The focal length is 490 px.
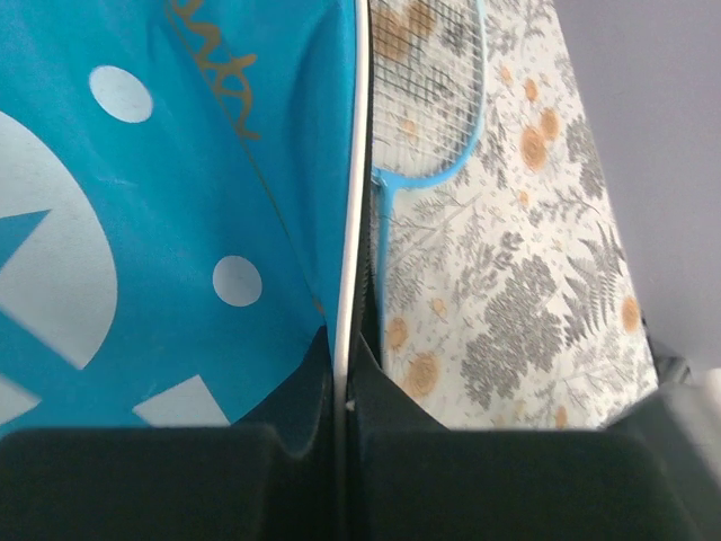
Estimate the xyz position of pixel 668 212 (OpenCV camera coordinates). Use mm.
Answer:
(356, -67, 564)

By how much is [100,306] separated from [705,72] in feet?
1.88

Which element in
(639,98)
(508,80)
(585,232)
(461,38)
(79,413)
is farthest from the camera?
(639,98)

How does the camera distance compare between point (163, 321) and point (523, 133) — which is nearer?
point (163, 321)

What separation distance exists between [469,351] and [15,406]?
291 millimetres

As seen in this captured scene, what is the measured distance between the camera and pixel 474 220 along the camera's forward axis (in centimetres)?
38.9

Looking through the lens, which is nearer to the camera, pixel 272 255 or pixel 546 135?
pixel 272 255

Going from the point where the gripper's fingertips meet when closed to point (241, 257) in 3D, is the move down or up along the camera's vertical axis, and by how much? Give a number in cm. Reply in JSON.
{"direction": "up", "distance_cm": 2.7}

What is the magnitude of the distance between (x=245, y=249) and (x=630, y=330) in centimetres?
48.1

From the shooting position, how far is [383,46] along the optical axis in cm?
33.4

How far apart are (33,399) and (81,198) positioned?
89mm

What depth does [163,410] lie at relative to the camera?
0.23 metres

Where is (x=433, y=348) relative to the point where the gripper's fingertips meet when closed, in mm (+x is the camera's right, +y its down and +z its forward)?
(58, 37, 204)

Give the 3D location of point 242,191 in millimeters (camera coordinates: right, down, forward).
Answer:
(-57, -38, 234)

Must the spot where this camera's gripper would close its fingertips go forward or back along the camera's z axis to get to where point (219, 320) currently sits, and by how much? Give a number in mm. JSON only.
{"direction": "forward", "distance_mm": 88}

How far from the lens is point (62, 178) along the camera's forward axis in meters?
0.21

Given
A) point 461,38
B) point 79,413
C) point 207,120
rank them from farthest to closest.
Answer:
point 461,38 → point 207,120 → point 79,413

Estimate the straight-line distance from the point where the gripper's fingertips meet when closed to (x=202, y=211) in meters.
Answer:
0.12

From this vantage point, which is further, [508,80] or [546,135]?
[546,135]

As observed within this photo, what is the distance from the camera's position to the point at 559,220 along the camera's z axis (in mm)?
467

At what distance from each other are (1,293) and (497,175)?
0.35m

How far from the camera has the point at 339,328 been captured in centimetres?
11.4

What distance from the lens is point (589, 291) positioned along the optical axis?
49.6 cm

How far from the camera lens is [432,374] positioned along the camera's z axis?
350 mm

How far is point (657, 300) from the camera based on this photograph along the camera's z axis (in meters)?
0.62

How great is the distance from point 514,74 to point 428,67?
119 mm

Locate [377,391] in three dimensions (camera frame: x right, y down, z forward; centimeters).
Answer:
(0.3, 2.4, 9.4)
